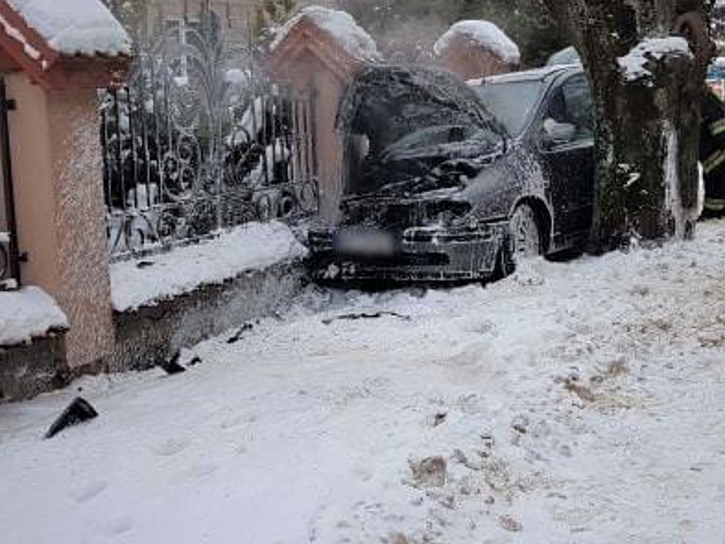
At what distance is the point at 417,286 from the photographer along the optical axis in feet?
25.3

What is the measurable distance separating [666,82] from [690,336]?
9.80ft

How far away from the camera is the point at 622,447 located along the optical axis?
15.3 feet

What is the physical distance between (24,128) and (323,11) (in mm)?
3605

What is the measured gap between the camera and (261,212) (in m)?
7.94

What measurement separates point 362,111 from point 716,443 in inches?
192

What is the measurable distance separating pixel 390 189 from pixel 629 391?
10.3ft

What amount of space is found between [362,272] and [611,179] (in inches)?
100

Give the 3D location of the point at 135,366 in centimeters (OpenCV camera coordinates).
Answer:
(-134, 57, 605)

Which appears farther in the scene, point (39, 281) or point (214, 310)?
point (214, 310)

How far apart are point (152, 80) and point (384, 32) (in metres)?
13.1

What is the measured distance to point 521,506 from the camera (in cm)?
407

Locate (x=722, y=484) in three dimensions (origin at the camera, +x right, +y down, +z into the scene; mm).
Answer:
(1580, 932, 4186)

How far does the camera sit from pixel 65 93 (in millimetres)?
5400

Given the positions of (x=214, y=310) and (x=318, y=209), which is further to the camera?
(x=318, y=209)

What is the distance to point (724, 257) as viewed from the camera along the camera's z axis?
8790 mm

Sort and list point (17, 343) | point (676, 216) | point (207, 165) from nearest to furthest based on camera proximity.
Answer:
1. point (17, 343)
2. point (207, 165)
3. point (676, 216)

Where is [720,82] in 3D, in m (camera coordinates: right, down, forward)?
(11.77, -6.25, 31.85)

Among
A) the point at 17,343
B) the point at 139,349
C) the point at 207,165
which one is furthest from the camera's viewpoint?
the point at 207,165

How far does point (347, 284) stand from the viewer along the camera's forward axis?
785 centimetres

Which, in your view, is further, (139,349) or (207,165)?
(207,165)

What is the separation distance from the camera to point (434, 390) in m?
5.03

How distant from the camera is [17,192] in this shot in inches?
213
